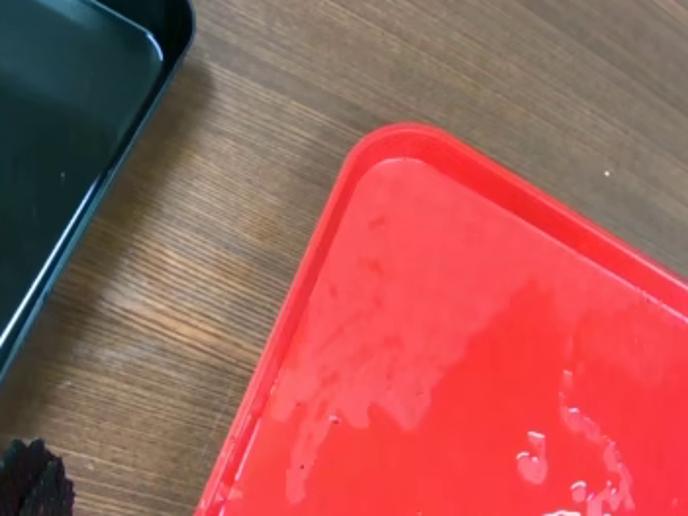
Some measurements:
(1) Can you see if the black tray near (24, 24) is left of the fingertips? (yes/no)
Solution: Yes.
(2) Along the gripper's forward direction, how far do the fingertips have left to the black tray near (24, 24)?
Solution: That'd be 22.3 cm.
